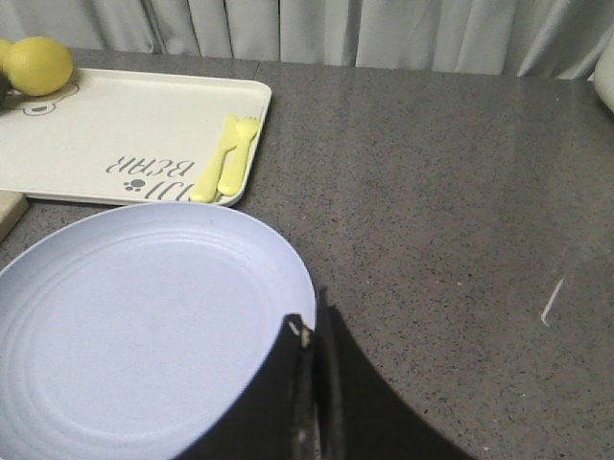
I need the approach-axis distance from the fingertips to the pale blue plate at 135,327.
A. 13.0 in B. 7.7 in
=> B
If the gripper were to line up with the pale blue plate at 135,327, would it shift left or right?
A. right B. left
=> B
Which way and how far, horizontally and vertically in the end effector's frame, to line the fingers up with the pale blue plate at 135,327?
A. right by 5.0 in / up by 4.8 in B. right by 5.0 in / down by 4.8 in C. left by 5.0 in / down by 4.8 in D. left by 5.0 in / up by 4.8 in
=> C
